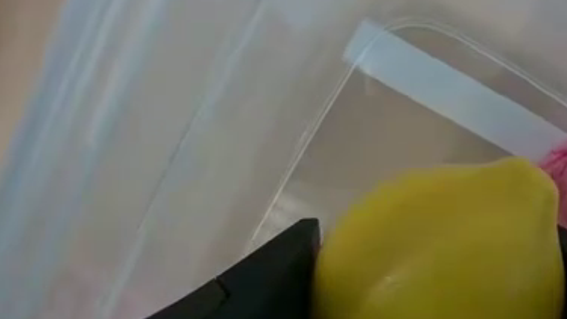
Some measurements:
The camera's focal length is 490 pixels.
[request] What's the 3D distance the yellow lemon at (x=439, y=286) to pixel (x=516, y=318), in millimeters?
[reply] It's about 13 millimeters.
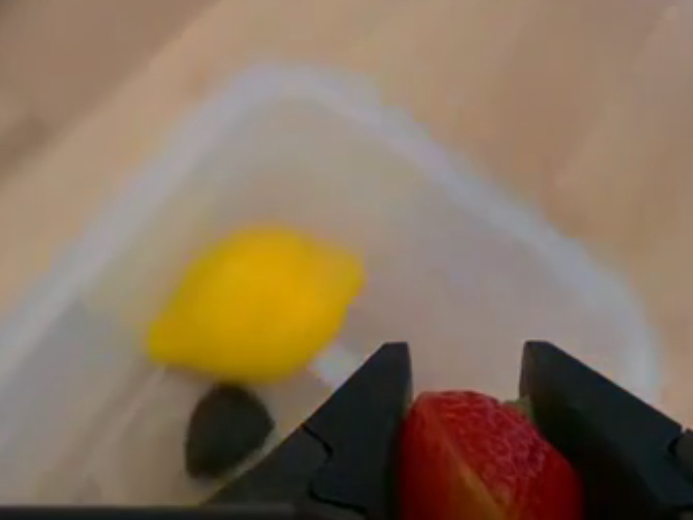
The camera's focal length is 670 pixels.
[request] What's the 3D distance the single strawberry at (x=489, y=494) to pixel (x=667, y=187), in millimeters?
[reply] It's about 258 millimeters.
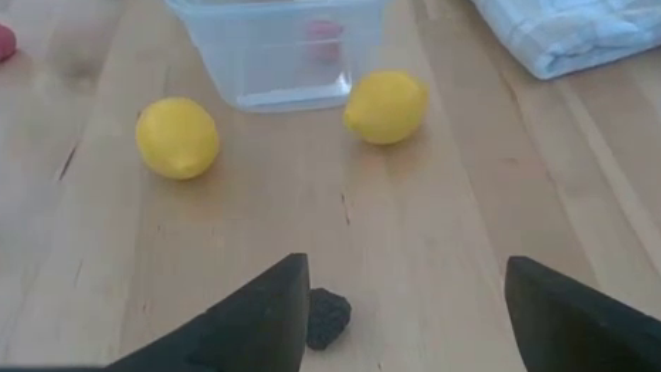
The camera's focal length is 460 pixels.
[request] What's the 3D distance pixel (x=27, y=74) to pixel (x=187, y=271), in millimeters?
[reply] It's about 221 millimeters.
